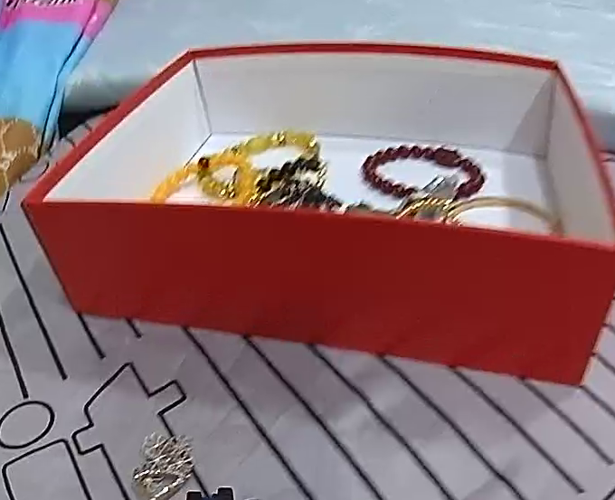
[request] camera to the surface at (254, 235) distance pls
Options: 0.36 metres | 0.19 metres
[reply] 0.19 metres
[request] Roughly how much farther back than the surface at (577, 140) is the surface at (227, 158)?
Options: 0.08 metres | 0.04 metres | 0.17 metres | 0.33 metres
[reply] 0.08 metres
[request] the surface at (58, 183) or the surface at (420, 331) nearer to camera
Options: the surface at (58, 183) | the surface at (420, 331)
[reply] the surface at (420, 331)
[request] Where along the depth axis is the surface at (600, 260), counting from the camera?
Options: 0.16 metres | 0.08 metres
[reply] 0.16 metres
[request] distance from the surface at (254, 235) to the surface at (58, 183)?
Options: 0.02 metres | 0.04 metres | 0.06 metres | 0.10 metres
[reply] 0.10 metres
